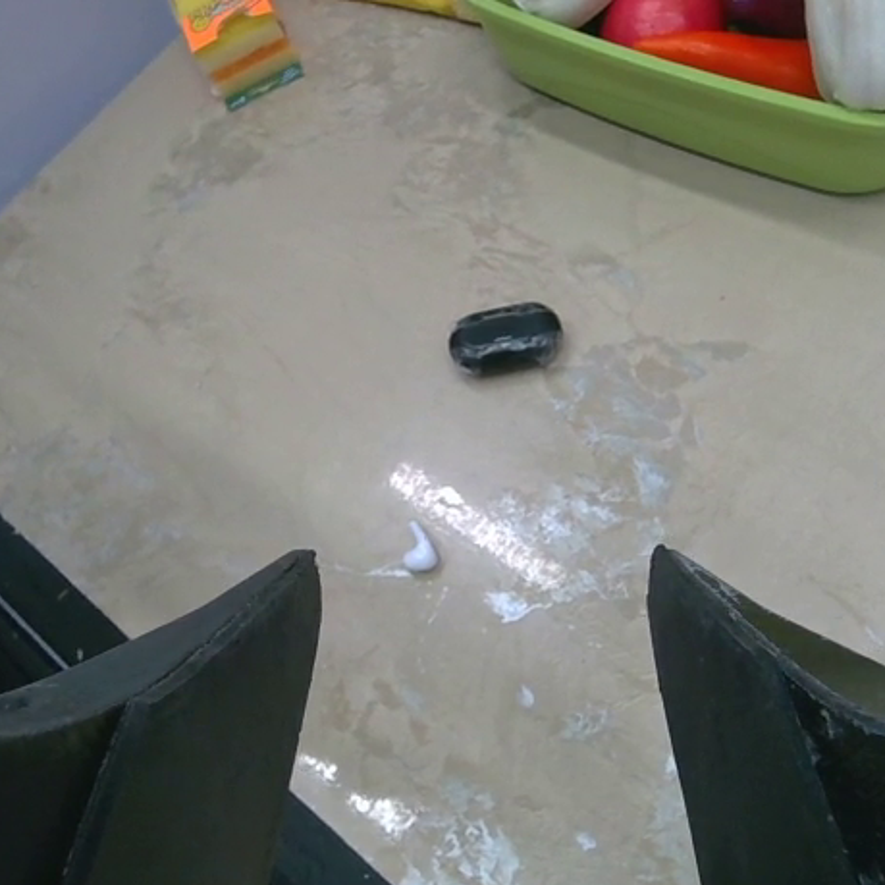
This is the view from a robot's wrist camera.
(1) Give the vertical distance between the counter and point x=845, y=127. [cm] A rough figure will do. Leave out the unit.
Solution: 7
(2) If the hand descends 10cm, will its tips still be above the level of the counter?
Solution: Yep.
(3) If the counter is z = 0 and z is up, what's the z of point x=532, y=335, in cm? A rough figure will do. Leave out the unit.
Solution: 2
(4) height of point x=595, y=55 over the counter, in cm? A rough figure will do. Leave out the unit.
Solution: 7
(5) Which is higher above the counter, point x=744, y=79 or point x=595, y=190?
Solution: point x=744, y=79
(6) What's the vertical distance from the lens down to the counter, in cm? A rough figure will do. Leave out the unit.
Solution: 39
